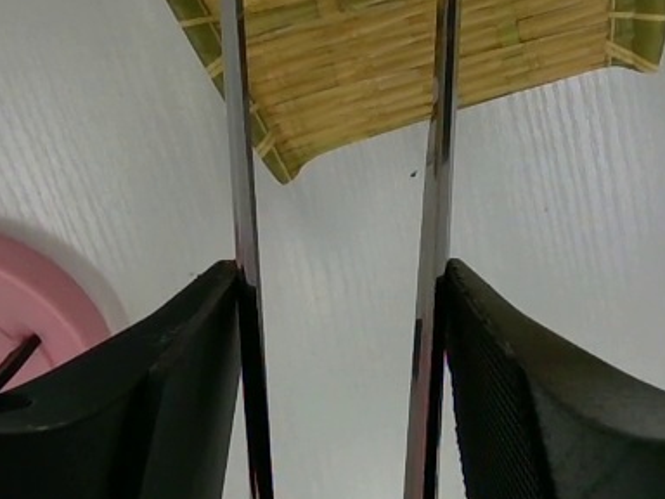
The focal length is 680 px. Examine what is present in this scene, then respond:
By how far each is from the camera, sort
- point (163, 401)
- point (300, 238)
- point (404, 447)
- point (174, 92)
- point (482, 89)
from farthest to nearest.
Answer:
point (404, 447), point (300, 238), point (174, 92), point (482, 89), point (163, 401)

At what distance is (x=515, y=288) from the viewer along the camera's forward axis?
26.3 cm

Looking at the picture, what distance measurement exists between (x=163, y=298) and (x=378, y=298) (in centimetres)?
8.2

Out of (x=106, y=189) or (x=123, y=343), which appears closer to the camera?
(x=123, y=343)

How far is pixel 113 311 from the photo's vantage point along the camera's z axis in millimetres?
261

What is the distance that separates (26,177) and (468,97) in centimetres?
15.8

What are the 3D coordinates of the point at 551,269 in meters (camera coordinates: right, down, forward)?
(0.084, 0.007, 0.261)

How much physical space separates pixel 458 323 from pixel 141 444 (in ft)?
0.22

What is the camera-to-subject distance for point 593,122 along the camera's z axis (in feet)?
0.79

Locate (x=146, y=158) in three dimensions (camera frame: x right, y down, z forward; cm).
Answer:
(-6.7, -3.3, 24.0)

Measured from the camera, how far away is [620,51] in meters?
0.20

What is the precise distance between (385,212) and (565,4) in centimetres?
9.4

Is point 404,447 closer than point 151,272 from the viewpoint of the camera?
No

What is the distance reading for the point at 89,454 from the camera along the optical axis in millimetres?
63

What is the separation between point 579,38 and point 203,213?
0.464 ft

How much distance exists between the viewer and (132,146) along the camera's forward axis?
238 mm

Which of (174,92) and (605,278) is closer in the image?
(174,92)

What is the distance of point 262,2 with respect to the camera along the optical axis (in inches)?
7.87

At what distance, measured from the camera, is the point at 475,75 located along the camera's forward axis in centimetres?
20.9

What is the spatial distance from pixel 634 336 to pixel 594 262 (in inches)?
1.49

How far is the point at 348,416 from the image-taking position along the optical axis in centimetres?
28.1

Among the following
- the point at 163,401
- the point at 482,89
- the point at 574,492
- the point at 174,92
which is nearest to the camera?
the point at 574,492

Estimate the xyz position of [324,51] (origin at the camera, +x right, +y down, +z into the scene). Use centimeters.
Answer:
(-0.2, -6.2, 20.6)
